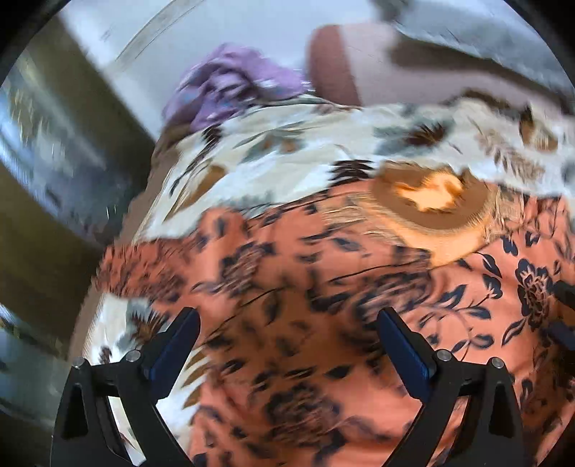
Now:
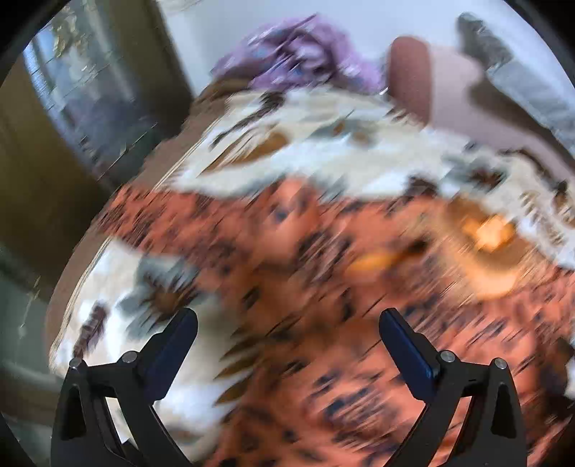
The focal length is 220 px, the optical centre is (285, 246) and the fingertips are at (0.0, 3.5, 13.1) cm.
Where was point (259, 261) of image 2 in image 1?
[192, 286]
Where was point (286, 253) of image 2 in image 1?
[211, 274]
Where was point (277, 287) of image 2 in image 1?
[209, 303]
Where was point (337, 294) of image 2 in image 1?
[260, 298]
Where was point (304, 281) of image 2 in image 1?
[228, 293]
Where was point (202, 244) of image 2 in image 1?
[164, 281]
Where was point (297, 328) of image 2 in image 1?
[229, 334]
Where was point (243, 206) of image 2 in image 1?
[188, 241]
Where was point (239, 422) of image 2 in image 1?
[201, 420]
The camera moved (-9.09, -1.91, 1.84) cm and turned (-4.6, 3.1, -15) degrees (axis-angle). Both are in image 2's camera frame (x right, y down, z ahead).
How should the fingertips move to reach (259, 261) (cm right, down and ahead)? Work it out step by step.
Match in image 1: (192, 286)
Lens distortion: too large to triangulate
Estimated depth ≈ 21.2 cm
Right of the camera = (x - centre x) × depth / focal length = (259 - 285) × 21.2 / 220 = -2.5 cm
Down from the camera = (y - centre y) × depth / focal length = (261 - 246) × 21.2 / 220 = 1.4 cm
Offset = (right, down, depth) - fingertips = (-2.5, 1.4, 21.2) - (0.0, 3.5, 13.1) = (-2.5, -2.1, 8.1) cm
If I closed now, would that point be between the fingertips? no
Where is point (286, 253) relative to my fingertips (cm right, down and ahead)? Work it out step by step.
Match in image 1: (211, 274)
Lens distortion: small
Without the rotation = (211, 274) rotated by (4.6, -3.1, 15) degrees = (195, 235)
Shift in x = 195 - 286 = -91 px
Pixels from centre = 195 - 285 = -90 px
Depth = (focal length × move right - pixels from centre × move ahead) / shift = (220 × (-9.09) - (-90) × 1.84) / (-91) = (-1999.8 - (-165.6)) / (-91) = -1834.2 / (-91) = 20.2 cm
Right of the camera = (x - centre x) × depth / focal length = (286 - 285) × 20.2 / 220 = 0.1 cm
Down from the camera = (y - centre y) × depth / focal length = (253 - 246) × 20.2 / 220 = 0.6 cm
Offset = (right, down, depth) - fingertips = (0.1, 0.6, 20.2) - (0.0, 3.5, 13.1) = (0.1, -2.9, 7.1) cm
If I closed now, would that point be between the fingertips? no
